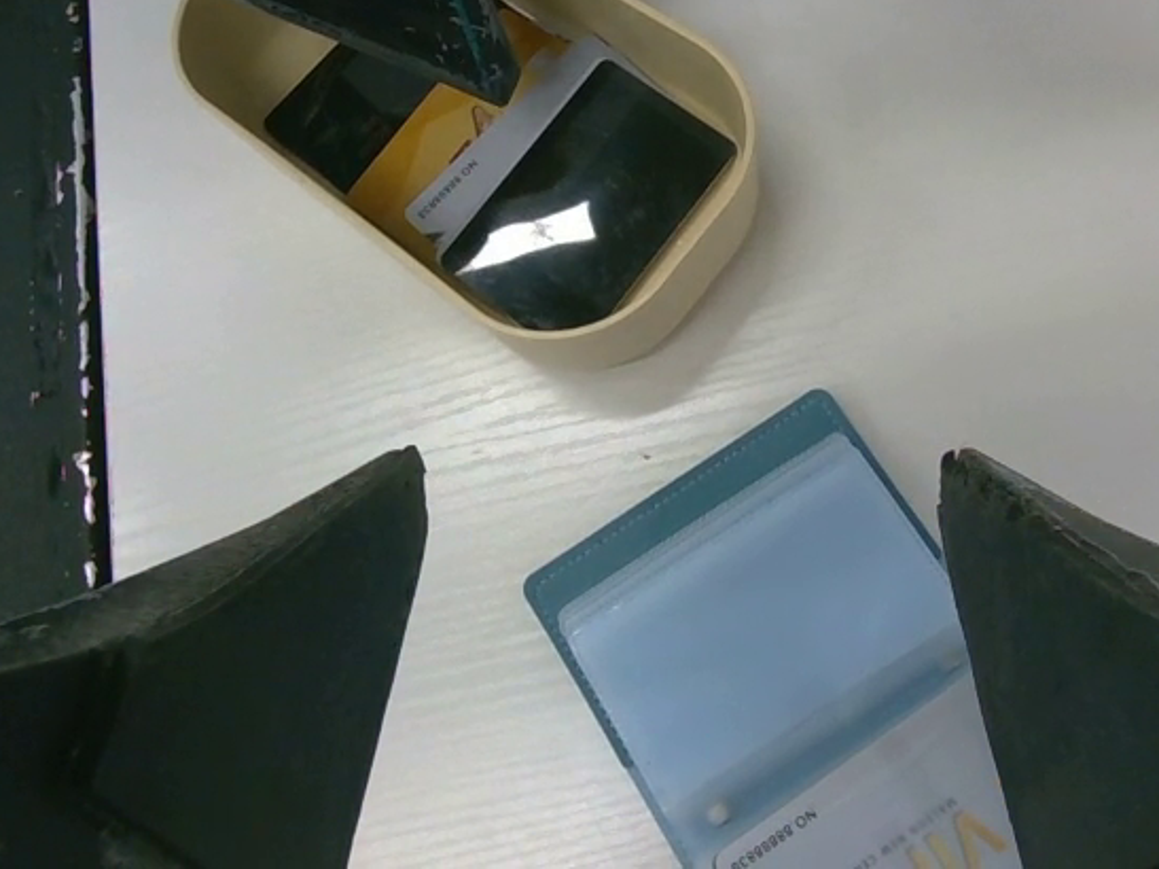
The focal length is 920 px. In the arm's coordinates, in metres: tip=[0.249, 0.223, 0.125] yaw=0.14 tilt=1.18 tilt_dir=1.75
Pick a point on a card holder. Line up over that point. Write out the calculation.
Card holder: at (746, 613)
Where the gripper would land: (724, 536)
Offset right in the picture ≈ 0.005 m
Offset up in the picture ≈ -0.021 m
Picture right, in the arm's axes = (cos(yaw), sin(yaw)) = (cos(0.14), sin(0.14)) = (0.990, 0.140)
Picture up, in the arm's axes = (-sin(yaw), cos(yaw)) = (-0.140, 0.990)
Move = offset right * picture right + offset up * picture up = 0.005 * (0.990, 0.140) + (-0.021) * (-0.140, 0.990) = (0.008, -0.020) m
Target = tip + move = (0.249, 0.223) + (0.008, -0.020) = (0.257, 0.203) m
Length of the move = sqrt(0.008^2 + (-0.020)^2) = 0.022 m
Lined up already (within 0.02 m)? 0.022 >= 0.02, so no
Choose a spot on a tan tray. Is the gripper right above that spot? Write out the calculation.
Tan tray: at (246, 54)
Where the gripper would land: (724, 536)
Offset right in the picture ≈ -0.160 m
Offset up in the picture ≈ 0.162 m
Picture right, in the arm's axes = (cos(yaw), sin(yaw)) = (cos(0.14), sin(0.14)) = (0.990, 0.140)
Picture up, in the arm's axes = (-sin(yaw), cos(yaw)) = (-0.140, 0.990)
Move = offset right * picture right + offset up * picture up = -0.160 * (0.990, 0.140) + 0.162 * (-0.140, 0.990) = (-0.181, 0.138) m
Target = tip + move = (0.249, 0.223) + (-0.181, 0.138) = (0.068, 0.361) m
Length of the move = sqrt((-0.181)^2 + 0.138^2) = 0.228 m
Lined up (within 0.02 m)? 0.228 >= 0.02, so no
